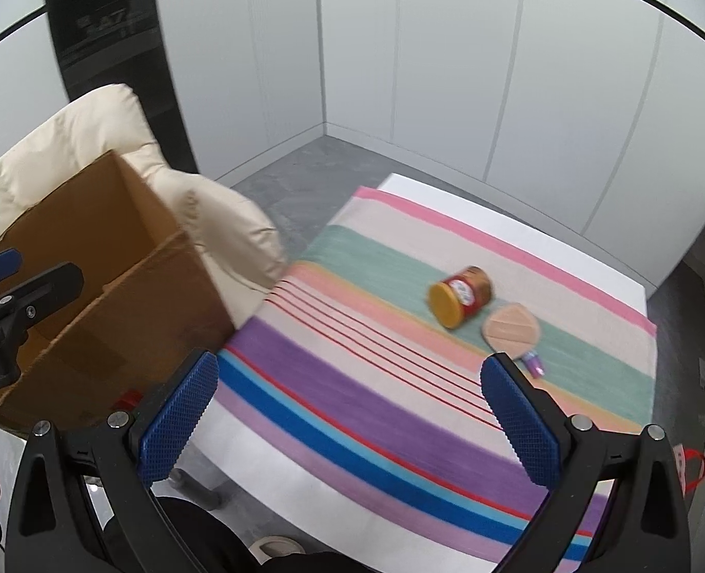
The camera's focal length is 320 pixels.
**Is the surface at <399, 328> or the surface at <306, 430> the nearer one?**
surface at <306, 430>

**Is the surface at <215, 395> or the surface at <501, 142> the nearer one?**
surface at <215, 395>

**Is the surface at <353, 510> or the surface at <397, 381> the nearer one?**
surface at <353, 510>

